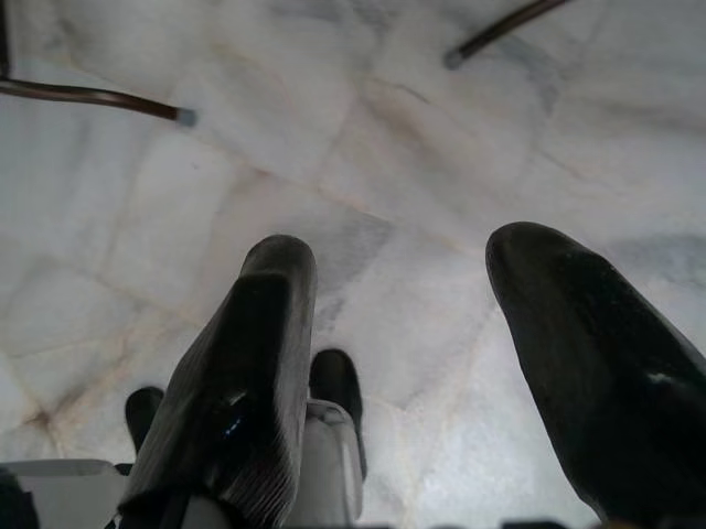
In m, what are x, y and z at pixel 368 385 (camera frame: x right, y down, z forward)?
(0.020, 0.184, 0.649)

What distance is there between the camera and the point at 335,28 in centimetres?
72.9

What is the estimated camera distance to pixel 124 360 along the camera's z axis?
65.8 centimetres

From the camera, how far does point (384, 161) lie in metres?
0.690

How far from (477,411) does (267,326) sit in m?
0.639

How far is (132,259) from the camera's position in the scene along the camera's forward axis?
679mm

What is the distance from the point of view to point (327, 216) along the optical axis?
0.681m

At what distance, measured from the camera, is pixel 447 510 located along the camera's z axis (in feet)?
2.048

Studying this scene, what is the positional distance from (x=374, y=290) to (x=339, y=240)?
0.092 m

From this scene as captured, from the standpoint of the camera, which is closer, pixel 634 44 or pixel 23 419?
pixel 23 419

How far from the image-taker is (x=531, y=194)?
2.226 ft

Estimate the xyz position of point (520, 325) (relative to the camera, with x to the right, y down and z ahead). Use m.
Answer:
(0.031, 0.013, 0.085)

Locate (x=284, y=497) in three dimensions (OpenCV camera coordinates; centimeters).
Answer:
(-1.1, 3.6, 6.7)

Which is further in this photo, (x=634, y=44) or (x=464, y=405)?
(x=634, y=44)

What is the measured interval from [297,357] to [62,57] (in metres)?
0.955

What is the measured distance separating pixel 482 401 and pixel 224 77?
64.5 cm

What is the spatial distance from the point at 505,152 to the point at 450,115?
0.103 meters

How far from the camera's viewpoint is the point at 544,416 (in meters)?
0.077

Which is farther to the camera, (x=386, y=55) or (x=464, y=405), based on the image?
(x=386, y=55)

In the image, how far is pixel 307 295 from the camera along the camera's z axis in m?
0.088

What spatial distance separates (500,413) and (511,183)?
0.341 metres
